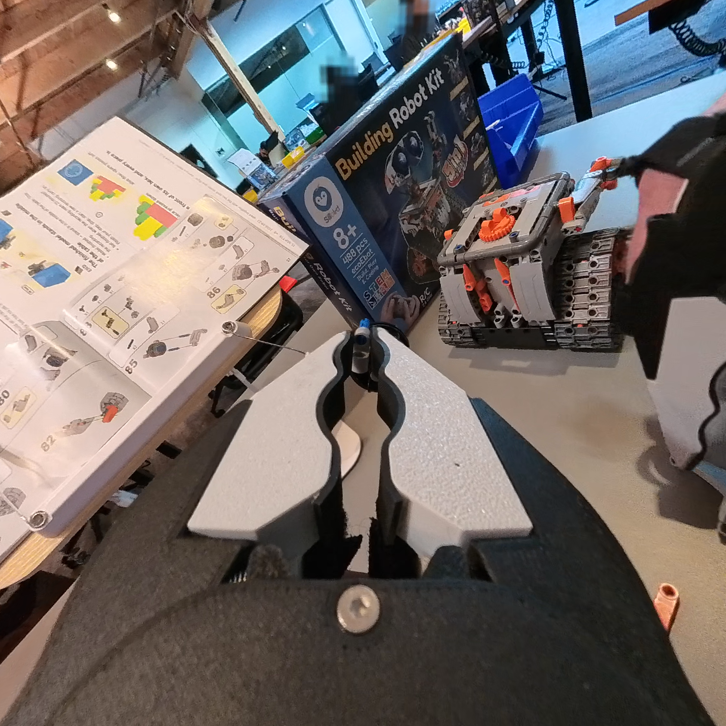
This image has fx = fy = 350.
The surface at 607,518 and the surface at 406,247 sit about 34 cm from each other.
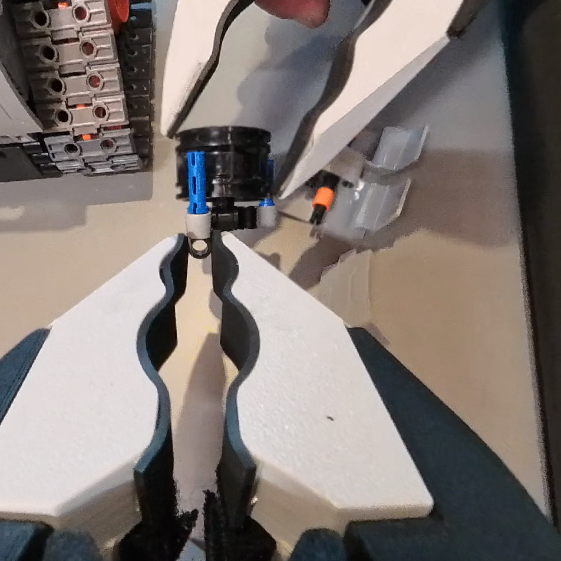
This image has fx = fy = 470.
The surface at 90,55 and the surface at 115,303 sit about 13 cm from each other.
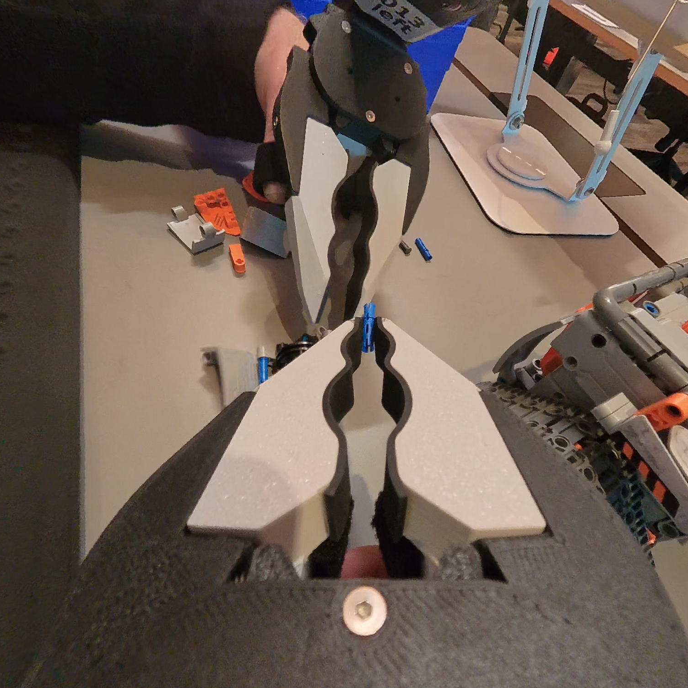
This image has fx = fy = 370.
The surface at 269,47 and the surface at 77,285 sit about 19 cm from each other.
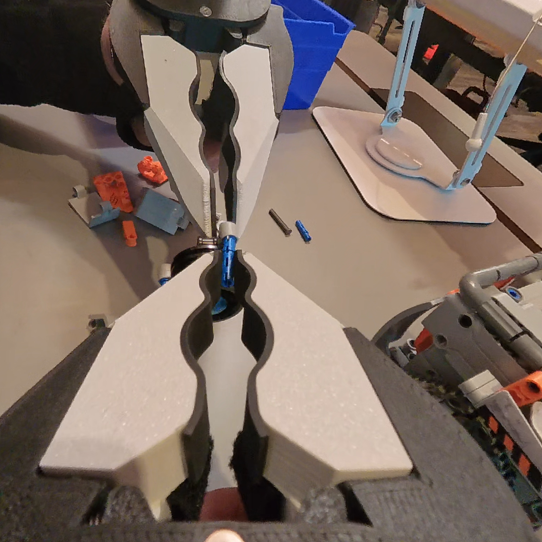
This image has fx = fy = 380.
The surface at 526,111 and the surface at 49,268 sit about 361 cm from each other.
